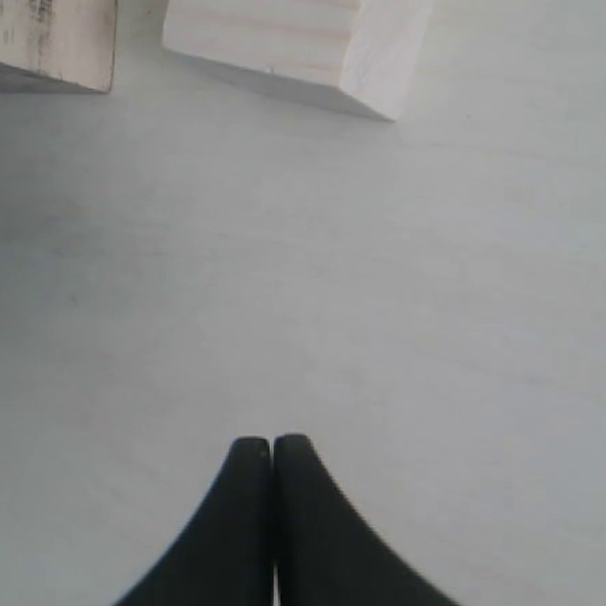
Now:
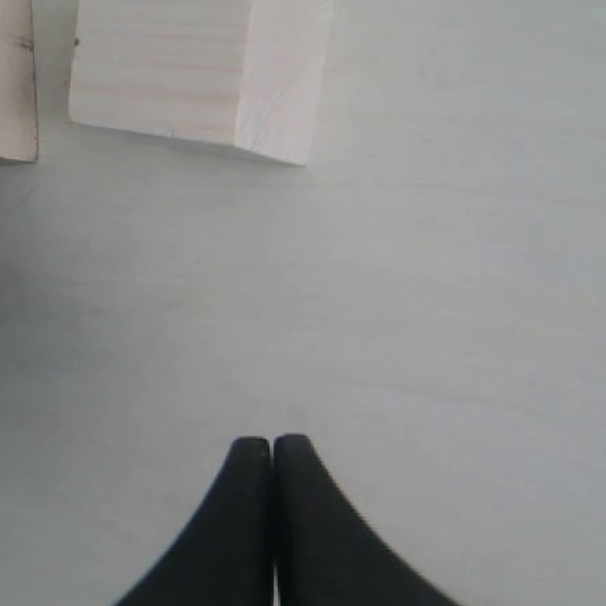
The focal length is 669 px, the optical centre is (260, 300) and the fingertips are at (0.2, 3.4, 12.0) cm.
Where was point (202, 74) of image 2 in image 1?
[314, 8]
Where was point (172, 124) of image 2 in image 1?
[273, 60]
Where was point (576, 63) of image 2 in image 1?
out of view
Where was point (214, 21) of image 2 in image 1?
out of view
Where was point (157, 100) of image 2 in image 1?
[260, 32]
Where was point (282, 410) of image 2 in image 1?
[340, 374]
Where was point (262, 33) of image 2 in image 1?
out of view
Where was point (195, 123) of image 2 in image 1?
[299, 60]
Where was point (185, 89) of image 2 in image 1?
[293, 22]
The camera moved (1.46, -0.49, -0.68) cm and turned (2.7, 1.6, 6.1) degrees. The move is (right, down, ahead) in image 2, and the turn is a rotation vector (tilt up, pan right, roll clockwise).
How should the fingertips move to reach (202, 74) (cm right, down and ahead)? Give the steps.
Match in image 1: (314, 8)
Lens distortion: small
Corrected for the turn = (314, 8) rotated by (-2.7, -1.6, -6.1) degrees = (265, 42)
Disparity in x = 265 - 202 = 63 px
Pixels from centre = 265 - 260 = 5 px
Depth = (focal length × move right - pixels from centre × move ahead) / disparity = (669 × 1.46 - 5 × (-0.68)) / 63 = (976.74 - (-3.4)) / 63 = 980.14 / 63 = 15.6 cm
Right of the camera = (x - centre x) × depth / focal length = (202 - 260) × 15.6 / 669 = -1.4 cm
Down from the camera = (y - centre y) × depth / focal length = (74 - 300) × 15.6 / 669 = -5.3 cm
Offset = (right, down, depth) - fingertips = (-1.4, -5.3, 15.6) - (0.2, 3.4, 12.0) = (-1.6, -8.7, 3.6) cm
Is that point where the fingertips would close? no
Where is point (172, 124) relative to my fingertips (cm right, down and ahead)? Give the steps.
Match in image 1: (273, 60)
Lens distortion: small
Corrected for the turn = (273, 60) rotated by (-2.7, -1.6, -6.1) degrees = (231, 96)
Disparity in x = 231 - 172 = 59 px
Pixels from centre = 231 - 260 = -29 px
Depth = (focal length × move right - pixels from centre × move ahead) / disparity = (669 × 1.46 - (-29) × (-0.68)) / 59 = (976.74 - 19.72) / 59 = 957.02 / 59 = 16.2 cm
Right of the camera = (x - centre x) × depth / focal length = (172 - 260) × 16.2 / 669 = -2.1 cm
Down from the camera = (y - centre y) × depth / focal length = (124 - 300) × 16.2 / 669 = -4.3 cm
Offset = (right, down, depth) - fingertips = (-2.1, -4.3, 16.2) - (0.2, 3.4, 12.0) = (-2.3, -7.7, 4.2) cm
Is that point where the fingertips would close? no
